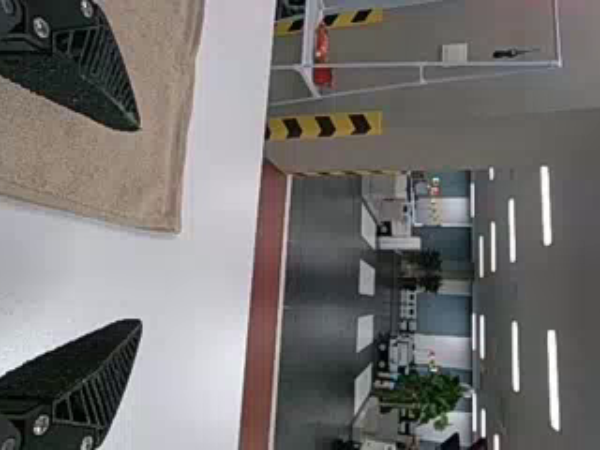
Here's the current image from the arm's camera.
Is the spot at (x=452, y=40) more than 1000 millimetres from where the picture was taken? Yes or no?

Yes.

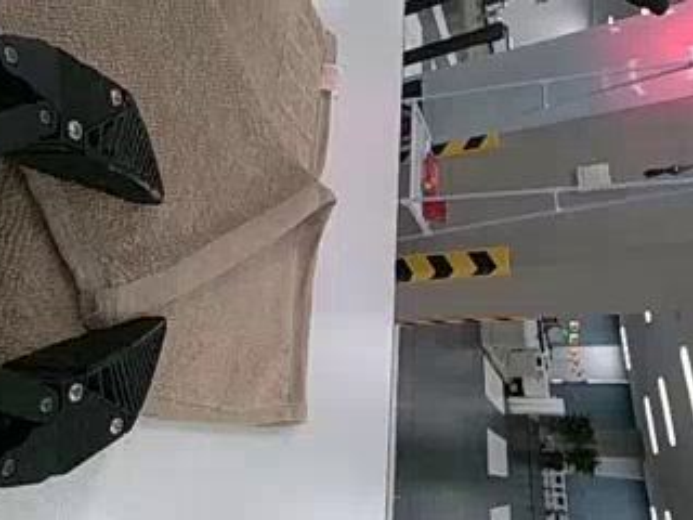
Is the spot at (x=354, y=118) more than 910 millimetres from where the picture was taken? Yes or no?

No.

